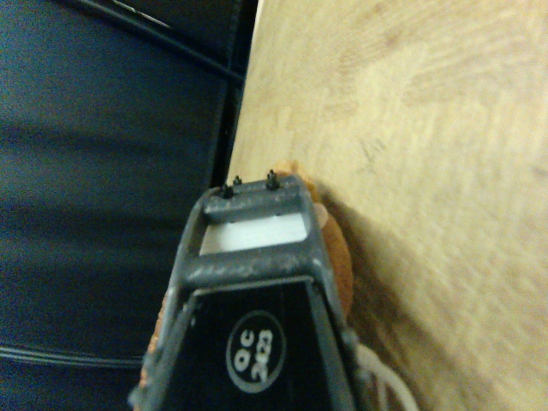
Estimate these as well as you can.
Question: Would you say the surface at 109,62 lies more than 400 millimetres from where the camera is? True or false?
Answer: true

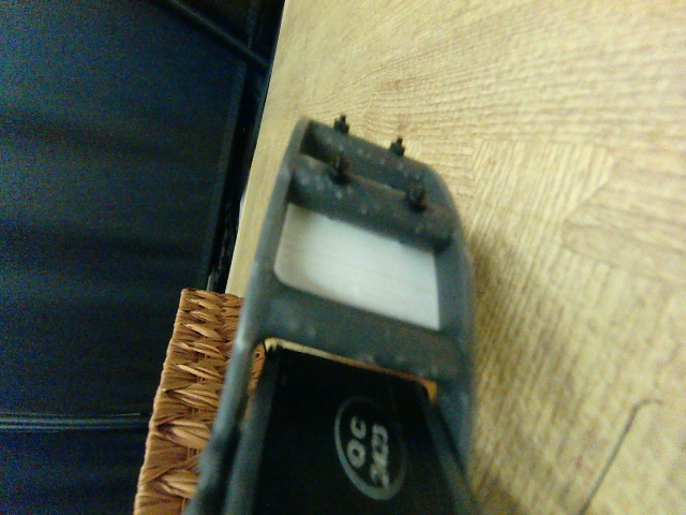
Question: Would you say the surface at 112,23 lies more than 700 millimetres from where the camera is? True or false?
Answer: false

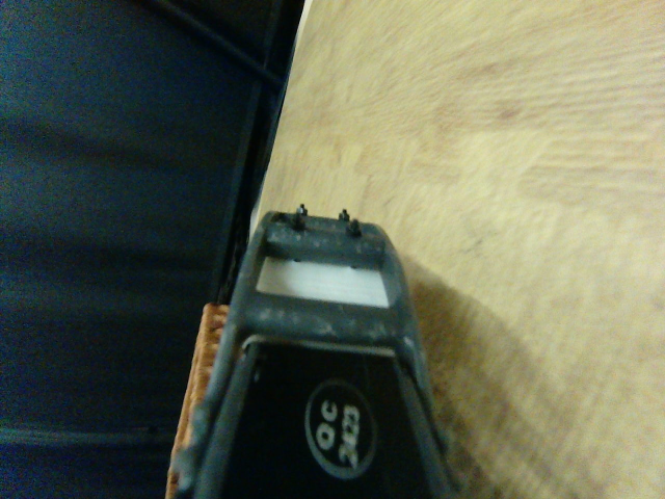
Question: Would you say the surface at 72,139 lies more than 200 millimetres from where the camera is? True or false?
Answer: true

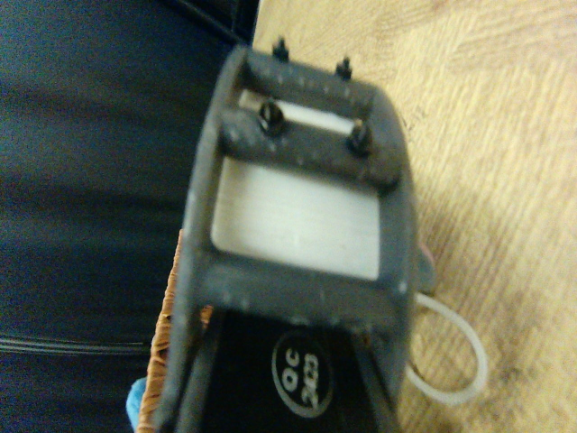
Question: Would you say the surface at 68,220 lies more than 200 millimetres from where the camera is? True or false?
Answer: true

